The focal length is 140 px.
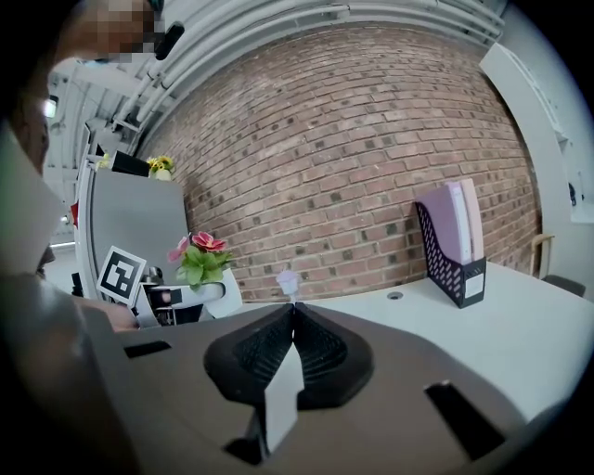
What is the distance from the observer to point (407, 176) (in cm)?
45.4

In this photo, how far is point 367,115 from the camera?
46.6cm

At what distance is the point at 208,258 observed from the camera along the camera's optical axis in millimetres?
190

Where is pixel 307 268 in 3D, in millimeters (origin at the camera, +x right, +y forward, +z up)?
(42, 590, -145)

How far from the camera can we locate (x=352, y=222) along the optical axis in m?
0.529

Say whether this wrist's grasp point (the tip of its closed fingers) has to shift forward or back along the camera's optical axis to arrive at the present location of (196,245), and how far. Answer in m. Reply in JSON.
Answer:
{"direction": "forward", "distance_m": 0.091}

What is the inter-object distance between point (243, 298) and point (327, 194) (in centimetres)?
67.1

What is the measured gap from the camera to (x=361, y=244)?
526 millimetres

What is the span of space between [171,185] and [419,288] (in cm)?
128.2

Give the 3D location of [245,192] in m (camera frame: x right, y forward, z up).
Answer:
(-0.255, 0.642, 0.206)

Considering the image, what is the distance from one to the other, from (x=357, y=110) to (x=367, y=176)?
1.058 ft

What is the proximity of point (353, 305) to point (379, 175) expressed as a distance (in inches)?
19.98

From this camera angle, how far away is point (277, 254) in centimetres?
62.1

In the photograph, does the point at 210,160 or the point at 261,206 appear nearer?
the point at 261,206

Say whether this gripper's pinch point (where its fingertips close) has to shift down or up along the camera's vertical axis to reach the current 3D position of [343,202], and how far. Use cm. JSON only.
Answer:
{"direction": "up", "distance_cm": 18.0}

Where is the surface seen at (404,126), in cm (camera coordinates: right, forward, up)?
(46.0, 42.8, 46.9)

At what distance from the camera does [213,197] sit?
70.0 cm

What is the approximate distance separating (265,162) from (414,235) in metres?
0.714

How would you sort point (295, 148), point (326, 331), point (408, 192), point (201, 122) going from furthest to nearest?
point (201, 122) → point (295, 148) → point (408, 192) → point (326, 331)

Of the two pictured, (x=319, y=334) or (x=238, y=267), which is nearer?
(x=319, y=334)

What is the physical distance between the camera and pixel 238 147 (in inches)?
25.10

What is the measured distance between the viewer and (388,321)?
32.4cm

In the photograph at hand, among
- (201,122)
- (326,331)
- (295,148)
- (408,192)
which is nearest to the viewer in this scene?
(326,331)

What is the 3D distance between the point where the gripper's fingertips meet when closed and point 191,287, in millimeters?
162

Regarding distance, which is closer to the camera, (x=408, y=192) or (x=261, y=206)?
(x=408, y=192)

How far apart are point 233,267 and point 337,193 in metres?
0.625

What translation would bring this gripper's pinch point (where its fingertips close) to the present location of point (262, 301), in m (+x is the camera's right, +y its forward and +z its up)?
(-0.176, 0.559, -0.291)
